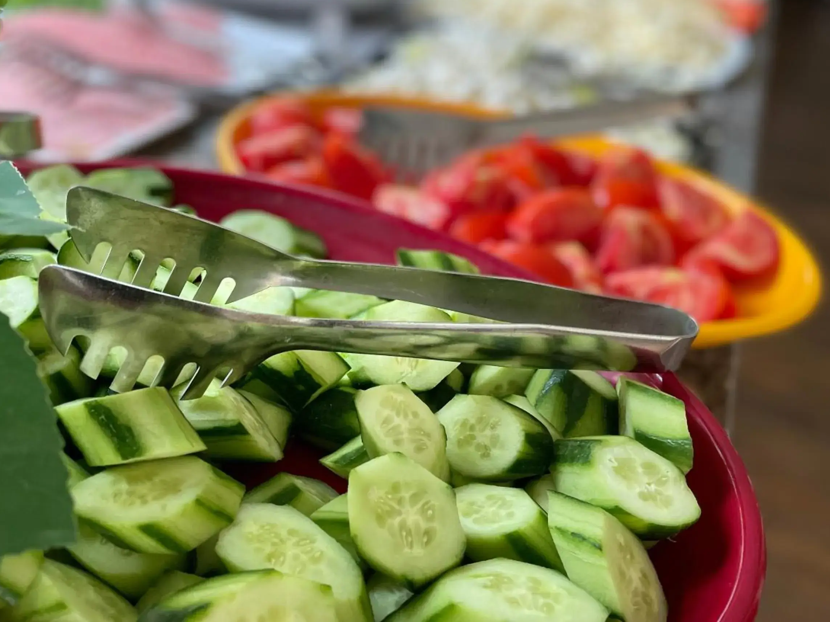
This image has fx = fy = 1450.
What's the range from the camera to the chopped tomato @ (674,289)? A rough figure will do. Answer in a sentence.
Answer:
By my estimate, the chopped tomato @ (674,289) is 66 cm from the camera.
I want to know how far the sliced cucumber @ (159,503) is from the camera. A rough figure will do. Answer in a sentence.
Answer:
From the lens, the sliced cucumber @ (159,503) is about 37 cm away.
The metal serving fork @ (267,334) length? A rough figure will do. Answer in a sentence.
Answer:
From one end to the other, the metal serving fork @ (267,334) is roughly 18 cm.
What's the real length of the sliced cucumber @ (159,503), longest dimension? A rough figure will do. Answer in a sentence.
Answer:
End to end, the sliced cucumber @ (159,503) spans about 4 cm.
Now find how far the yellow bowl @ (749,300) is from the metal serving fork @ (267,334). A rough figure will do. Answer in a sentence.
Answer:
From the metal serving fork @ (267,334) to the yellow bowl @ (749,300) it is 36 cm.
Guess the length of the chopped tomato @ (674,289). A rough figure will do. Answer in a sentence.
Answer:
The true length of the chopped tomato @ (674,289), not its pixel size, is 6 cm.
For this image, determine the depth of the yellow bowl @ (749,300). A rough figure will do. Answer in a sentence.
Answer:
Relative to the camera, the yellow bowl @ (749,300) sits at a depth of 69 cm.
